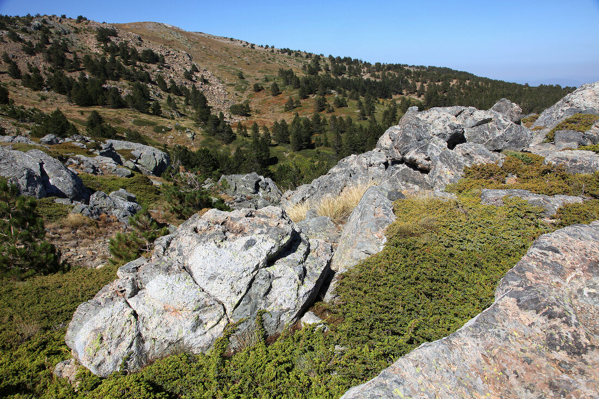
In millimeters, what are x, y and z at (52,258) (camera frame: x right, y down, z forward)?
(-8618, 2071, 9383)

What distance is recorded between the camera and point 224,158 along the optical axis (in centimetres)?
3500

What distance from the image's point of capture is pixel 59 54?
204 ft

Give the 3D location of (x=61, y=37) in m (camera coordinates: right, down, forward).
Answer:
(-64.42, -43.98, 72.88)

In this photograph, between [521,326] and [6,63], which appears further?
[6,63]

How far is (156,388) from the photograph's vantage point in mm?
3967

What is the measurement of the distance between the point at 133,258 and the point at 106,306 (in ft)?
16.2

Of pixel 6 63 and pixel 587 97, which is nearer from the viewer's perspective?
pixel 587 97

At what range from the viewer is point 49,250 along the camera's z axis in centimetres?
959

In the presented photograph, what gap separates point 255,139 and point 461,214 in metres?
38.5

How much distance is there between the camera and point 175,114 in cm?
5953

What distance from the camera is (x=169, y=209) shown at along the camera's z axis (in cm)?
1490

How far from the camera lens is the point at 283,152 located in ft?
159

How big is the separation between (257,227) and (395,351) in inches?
133

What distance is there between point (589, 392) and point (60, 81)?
7449cm

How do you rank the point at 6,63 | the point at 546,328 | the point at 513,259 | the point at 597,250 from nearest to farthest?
1. the point at 546,328
2. the point at 597,250
3. the point at 513,259
4. the point at 6,63

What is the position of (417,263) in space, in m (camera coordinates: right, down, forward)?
(2.39, 1.30, 5.45)

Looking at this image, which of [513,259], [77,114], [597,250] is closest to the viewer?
[597,250]

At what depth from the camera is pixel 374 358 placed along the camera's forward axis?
12.7 feet

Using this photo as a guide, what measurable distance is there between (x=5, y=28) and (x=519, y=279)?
349 feet

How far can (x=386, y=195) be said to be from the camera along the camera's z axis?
849 centimetres

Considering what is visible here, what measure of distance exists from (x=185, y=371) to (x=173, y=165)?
3231 centimetres

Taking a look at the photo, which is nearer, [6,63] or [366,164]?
[366,164]
